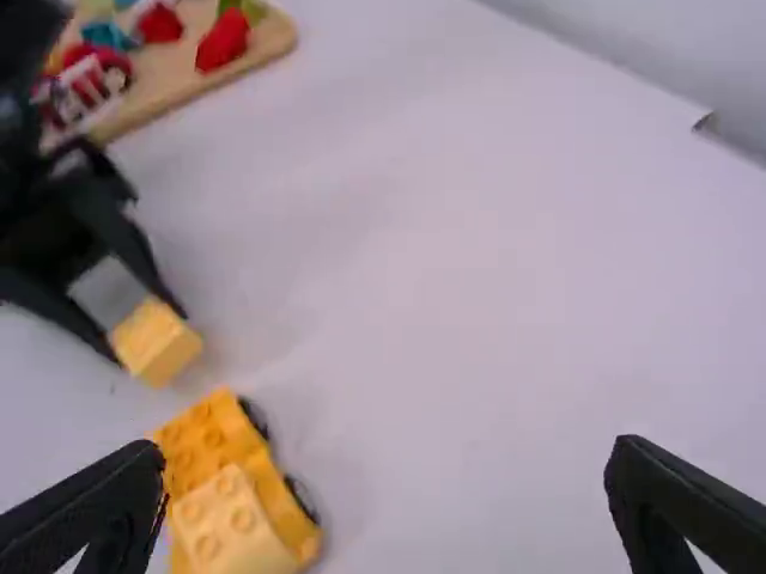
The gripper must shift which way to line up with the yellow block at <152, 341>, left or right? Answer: Left.
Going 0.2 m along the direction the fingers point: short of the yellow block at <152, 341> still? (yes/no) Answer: No.
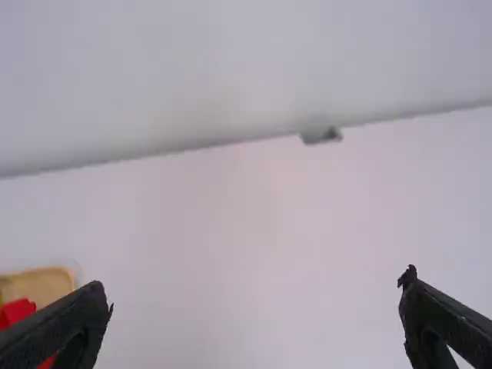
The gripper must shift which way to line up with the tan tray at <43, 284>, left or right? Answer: Left.
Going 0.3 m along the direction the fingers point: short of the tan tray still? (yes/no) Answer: No.
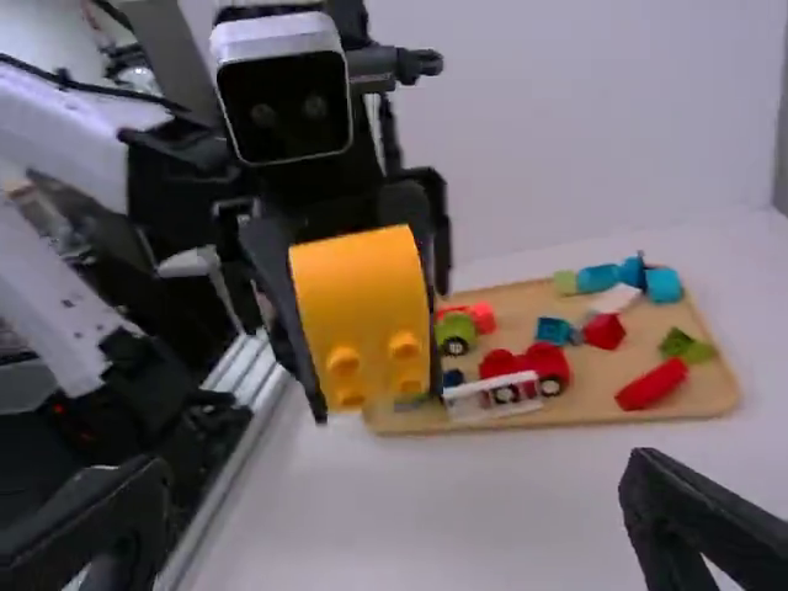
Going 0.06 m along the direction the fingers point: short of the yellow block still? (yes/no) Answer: No.
